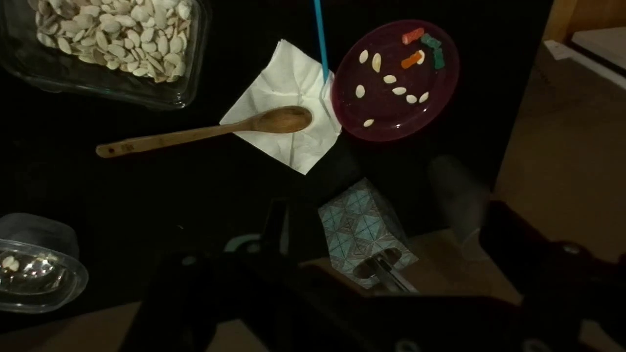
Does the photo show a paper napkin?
yes
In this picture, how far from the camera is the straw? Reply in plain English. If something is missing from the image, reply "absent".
Looking through the camera, the straw is about 17.9 inches away.
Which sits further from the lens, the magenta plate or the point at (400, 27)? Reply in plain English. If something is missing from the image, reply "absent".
Measured from the camera, the farther of the point at (400, 27) and the magenta plate is the magenta plate.
